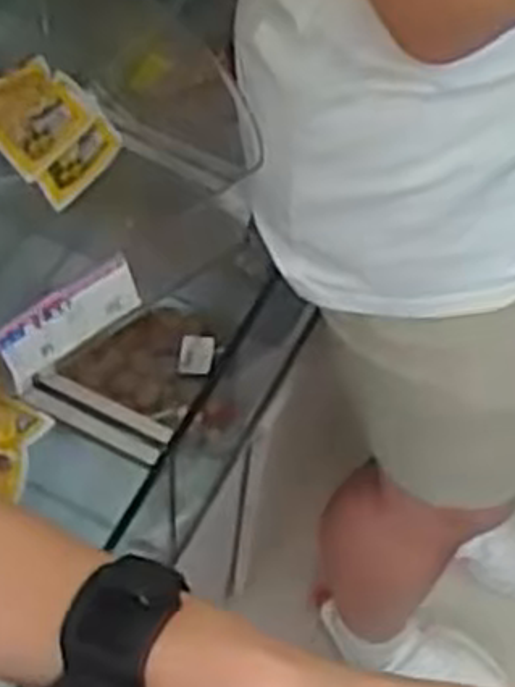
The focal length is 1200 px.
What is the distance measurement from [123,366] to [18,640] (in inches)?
27.67

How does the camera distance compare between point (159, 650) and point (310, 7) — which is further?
point (310, 7)

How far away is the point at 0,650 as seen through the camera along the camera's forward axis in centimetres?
45.4

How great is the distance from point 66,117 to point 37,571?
0.617m

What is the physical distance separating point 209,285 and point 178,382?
111mm

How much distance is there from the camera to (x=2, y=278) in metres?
1.224

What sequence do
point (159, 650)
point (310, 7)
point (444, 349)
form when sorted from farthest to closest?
point (444, 349)
point (310, 7)
point (159, 650)

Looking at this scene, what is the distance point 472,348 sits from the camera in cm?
94.7

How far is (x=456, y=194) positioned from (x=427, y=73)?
10.8cm

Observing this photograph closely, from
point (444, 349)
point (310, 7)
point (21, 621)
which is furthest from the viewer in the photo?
point (444, 349)

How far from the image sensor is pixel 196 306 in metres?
1.172

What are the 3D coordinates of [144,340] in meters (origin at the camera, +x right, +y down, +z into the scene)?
(-0.110, -0.003, 1.160)

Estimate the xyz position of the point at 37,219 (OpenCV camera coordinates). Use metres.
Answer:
(-0.219, -0.124, 1.198)

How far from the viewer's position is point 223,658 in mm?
401

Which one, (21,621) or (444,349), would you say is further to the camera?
(444,349)

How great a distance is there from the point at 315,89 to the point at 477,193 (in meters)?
0.138

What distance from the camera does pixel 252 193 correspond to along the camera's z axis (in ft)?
2.999

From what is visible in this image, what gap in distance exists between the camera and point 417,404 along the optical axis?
3.323 feet

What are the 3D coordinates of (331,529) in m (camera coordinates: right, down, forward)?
(0.079, 0.197, 1.263)

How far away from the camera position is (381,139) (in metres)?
0.843

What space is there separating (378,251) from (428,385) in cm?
13.6

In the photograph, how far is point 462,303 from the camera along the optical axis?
3.046 feet
